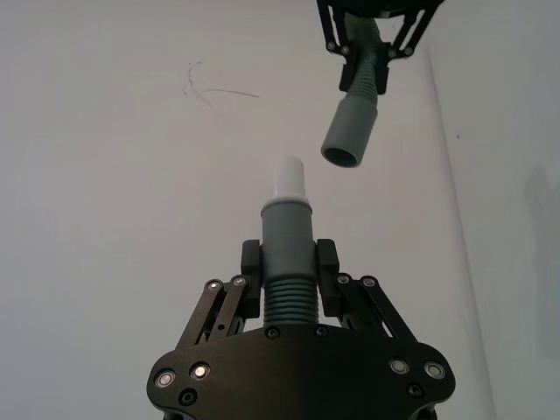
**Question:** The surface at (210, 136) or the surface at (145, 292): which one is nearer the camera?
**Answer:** surface at (145, 292)

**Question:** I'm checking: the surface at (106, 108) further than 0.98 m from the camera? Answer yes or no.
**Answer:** no

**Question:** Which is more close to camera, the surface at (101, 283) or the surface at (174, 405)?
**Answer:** surface at (174, 405)

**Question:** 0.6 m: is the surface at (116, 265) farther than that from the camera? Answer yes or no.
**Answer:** no

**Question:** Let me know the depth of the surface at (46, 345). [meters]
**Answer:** 0.398

